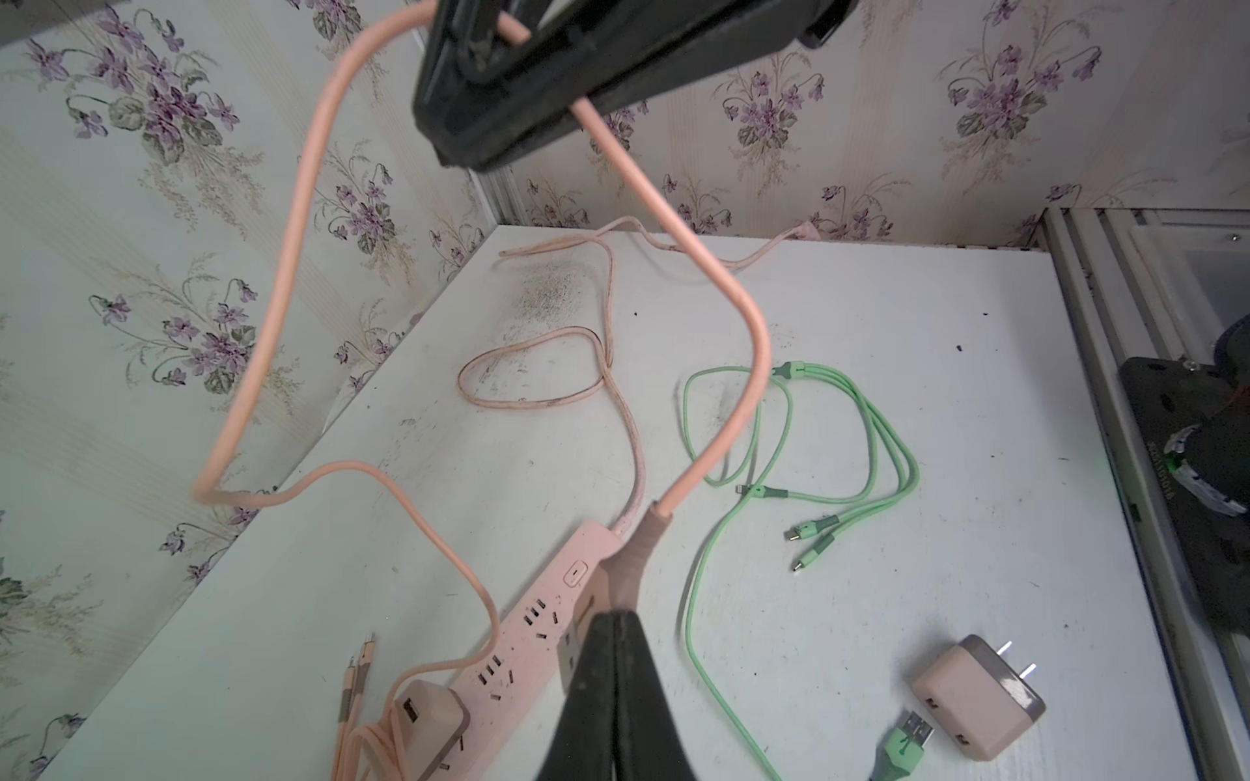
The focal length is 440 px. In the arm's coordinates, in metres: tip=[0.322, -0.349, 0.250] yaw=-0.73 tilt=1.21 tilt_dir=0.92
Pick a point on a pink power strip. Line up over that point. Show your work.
Pink power strip: pixel (535, 623)
Where the gripper would land: (618, 632)
Error right in the picture: about -0.106 m
Error up in the picture: about 0.063 m
Picture right, in the arm's axes = (cos(yaw), sin(yaw)) = (cos(-0.73), sin(-0.73)) = (0.745, -0.667)
Picture up, in the arm's axes = (-sin(yaw), cos(yaw)) = (0.667, 0.745)
Move = error right * picture right + error up * picture up = -0.106 * (0.745, -0.667) + 0.063 * (0.667, 0.745) = (-0.037, 0.118) m
Target = tip + move = (0.322, -0.349) + (-0.037, 0.118) = (0.285, -0.231) m
Distance to move = sqrt((-0.037)^2 + 0.118^2) = 0.124 m
Already lined up (within 0.02 m)? 0.124 >= 0.02, so no
